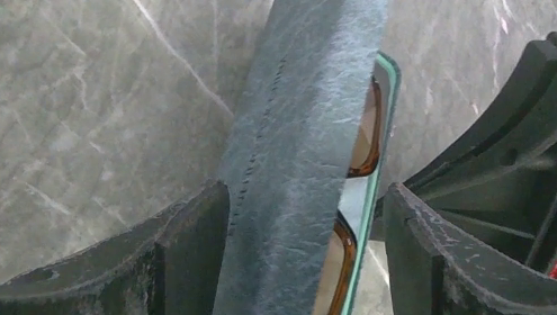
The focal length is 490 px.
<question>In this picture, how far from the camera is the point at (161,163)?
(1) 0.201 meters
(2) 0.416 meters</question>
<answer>1</answer>
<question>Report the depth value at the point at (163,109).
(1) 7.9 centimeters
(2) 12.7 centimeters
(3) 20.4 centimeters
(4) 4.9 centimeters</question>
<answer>3</answer>
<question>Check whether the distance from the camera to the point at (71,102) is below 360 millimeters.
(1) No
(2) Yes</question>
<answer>2</answer>
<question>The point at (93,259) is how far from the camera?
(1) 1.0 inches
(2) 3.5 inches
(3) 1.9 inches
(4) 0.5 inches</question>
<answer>2</answer>
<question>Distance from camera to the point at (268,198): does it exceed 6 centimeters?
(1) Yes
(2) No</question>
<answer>1</answer>
